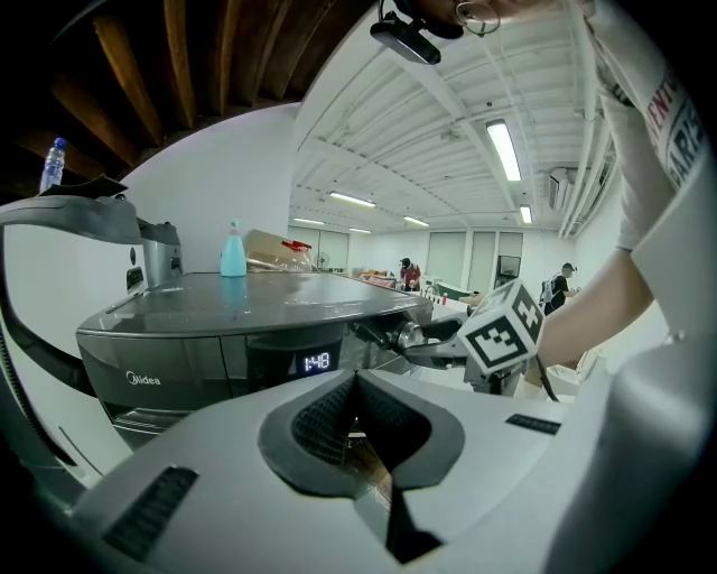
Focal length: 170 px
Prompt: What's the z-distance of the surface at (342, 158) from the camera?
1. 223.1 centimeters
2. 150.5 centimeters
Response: 1.

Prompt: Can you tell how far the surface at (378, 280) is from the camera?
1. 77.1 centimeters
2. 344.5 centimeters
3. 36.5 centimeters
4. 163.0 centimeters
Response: 2.

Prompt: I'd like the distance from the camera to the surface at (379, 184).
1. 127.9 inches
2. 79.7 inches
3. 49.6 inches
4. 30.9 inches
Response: 1.

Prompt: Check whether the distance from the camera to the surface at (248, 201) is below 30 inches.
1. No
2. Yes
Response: 1.

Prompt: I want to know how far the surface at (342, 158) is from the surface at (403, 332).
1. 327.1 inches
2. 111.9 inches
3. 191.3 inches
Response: 2.

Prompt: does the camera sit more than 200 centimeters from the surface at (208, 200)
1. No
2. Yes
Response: 1.

